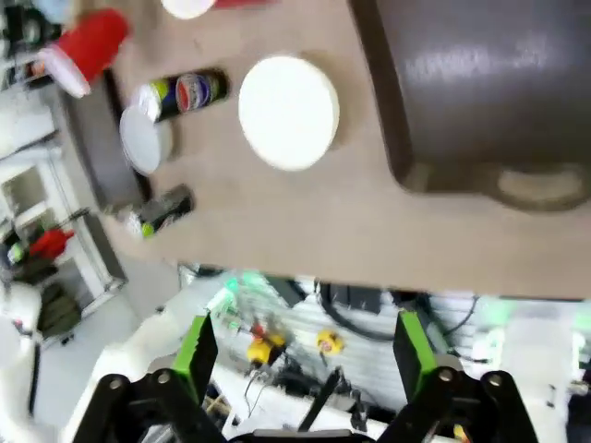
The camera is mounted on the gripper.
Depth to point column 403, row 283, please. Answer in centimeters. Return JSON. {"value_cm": 39.3}
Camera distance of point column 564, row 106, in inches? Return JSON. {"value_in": 8.1}
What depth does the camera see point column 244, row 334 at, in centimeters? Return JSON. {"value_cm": 87.9}
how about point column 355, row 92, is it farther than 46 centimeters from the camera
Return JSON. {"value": false}
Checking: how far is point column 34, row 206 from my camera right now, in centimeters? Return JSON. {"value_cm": 291.4}
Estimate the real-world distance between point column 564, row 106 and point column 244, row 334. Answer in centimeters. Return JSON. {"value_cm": 86.6}
